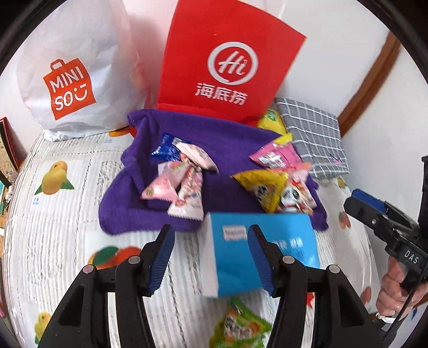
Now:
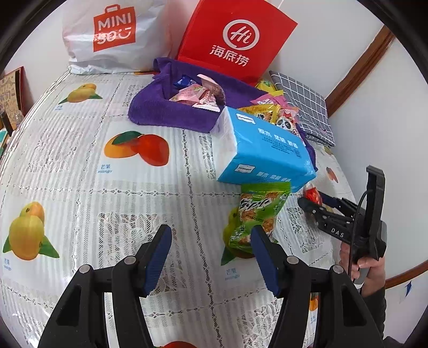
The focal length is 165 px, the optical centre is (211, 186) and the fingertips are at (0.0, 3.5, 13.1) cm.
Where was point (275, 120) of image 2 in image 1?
[280, 192]
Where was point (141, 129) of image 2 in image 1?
[117, 240]
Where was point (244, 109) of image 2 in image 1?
[242, 176]
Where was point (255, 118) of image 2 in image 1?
[248, 221]
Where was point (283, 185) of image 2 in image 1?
[266, 325]
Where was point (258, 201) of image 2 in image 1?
[241, 326]
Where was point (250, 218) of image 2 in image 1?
[230, 343]
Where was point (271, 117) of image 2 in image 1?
[275, 190]
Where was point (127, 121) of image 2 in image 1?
[102, 232]
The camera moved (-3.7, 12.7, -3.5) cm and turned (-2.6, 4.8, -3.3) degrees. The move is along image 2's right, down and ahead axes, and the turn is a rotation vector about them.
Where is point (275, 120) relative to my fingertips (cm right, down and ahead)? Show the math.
In image 1: (280, 192)
Lens distortion: too large to triangulate
Estimated depth ≈ 27.4 cm
Right of the camera ≈ 12.1 cm
Down from the camera ≈ -12.3 cm
Offset = (right, down, depth) − fingertips = (12.1, -12.3, 27.4) − (0.0, 3.5, 13.1) = (12.1, -15.8, 14.3) cm
Between the fingers? no
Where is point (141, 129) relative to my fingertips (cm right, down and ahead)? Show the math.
In image 1: (117, 240)
Lens distortion: too large to triangulate
Estimated depth ≈ 19.6 cm
Right of the camera ≈ -9.3 cm
Down from the camera ≈ -7.6 cm
Offset = (right, down, depth) − fingertips = (-9.3, -7.6, 19.6) − (0.0, 3.5, 13.1) = (-9.3, -11.1, 6.5) cm
Between the fingers? no
